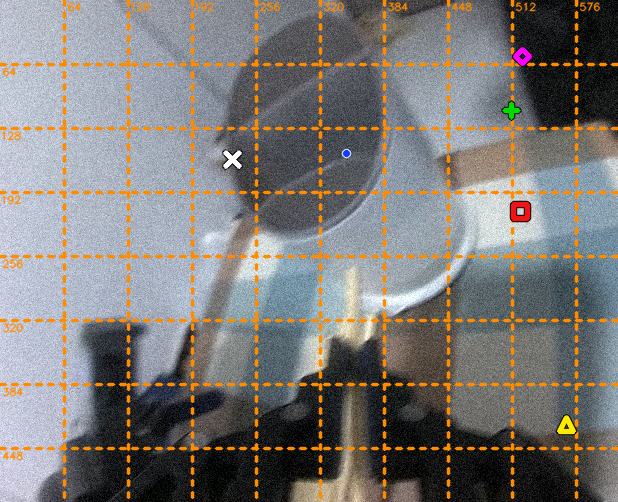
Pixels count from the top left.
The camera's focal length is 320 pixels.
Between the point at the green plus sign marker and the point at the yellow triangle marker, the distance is 993mm.
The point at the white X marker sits 197mm from the camera.
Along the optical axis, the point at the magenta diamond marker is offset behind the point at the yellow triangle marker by 140mm.
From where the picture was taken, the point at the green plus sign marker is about 784mm away.
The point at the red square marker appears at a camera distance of 194mm.
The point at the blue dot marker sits 186mm from the camera.
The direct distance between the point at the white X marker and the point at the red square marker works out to 204mm.
